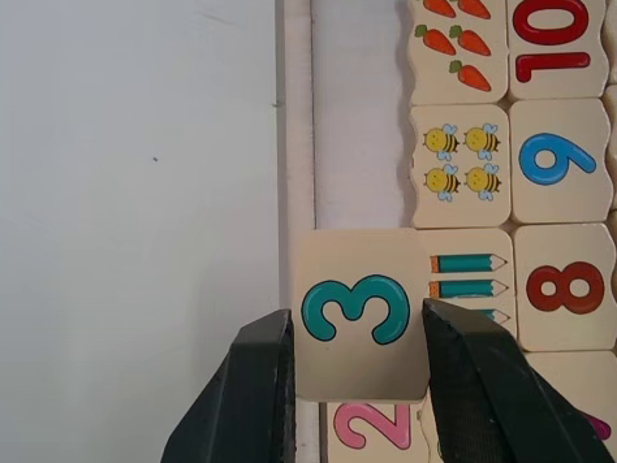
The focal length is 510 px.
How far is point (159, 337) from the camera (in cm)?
15.5
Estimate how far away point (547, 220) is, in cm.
14.3
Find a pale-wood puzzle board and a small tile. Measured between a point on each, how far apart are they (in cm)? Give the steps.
Pale-wood puzzle board: at (357, 96), depth ≈ 15.2 cm
Small tile: at (562, 185), depth ≈ 14.3 cm
Difference in the image plane ≈ 6.4 cm
Depth difference = 15.2 - 14.3 = 0.9 cm
Straight-line distance = √(difference in the image plane² + depth difference²) = √(6.4² + 0.9²) = 6.5 cm
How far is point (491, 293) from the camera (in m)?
0.14
